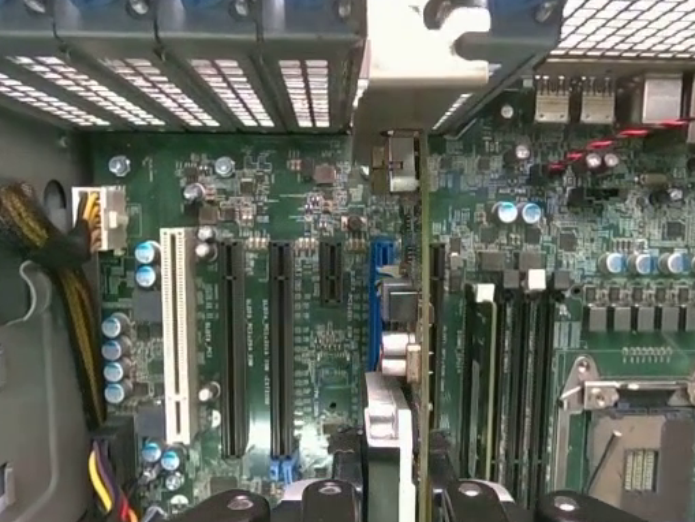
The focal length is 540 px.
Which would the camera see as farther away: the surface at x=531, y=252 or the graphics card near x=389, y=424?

Looks like the surface at x=531, y=252.

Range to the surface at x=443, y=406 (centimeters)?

Maybe 22.6 cm.

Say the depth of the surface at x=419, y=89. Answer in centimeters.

11.5 cm, roughly.

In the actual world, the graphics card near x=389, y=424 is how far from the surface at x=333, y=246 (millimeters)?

About 99 mm.

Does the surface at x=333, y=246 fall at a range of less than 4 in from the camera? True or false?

false

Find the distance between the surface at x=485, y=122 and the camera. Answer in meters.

Close to 0.221 m.

